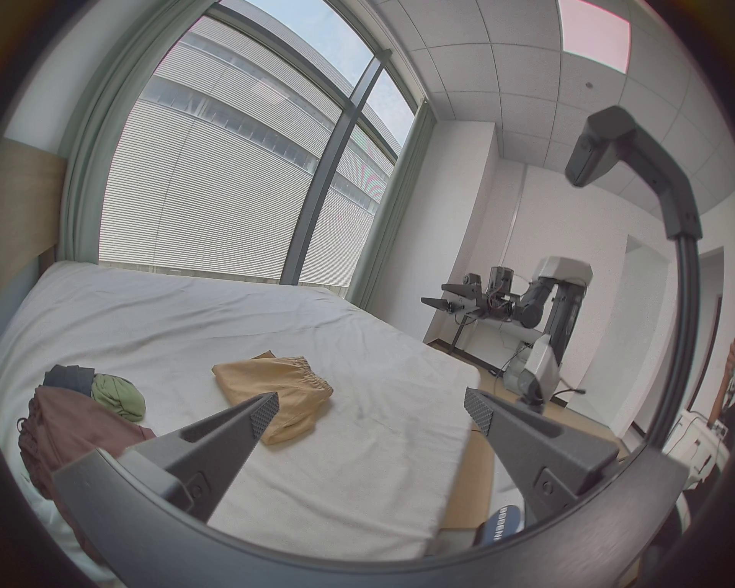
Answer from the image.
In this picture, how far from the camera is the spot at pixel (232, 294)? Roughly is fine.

~93 centimetres

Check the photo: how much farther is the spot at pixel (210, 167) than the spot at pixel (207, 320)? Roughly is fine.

~26 centimetres

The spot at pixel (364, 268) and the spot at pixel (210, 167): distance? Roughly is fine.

~161 centimetres

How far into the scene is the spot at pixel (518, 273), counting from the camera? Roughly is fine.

~227 centimetres

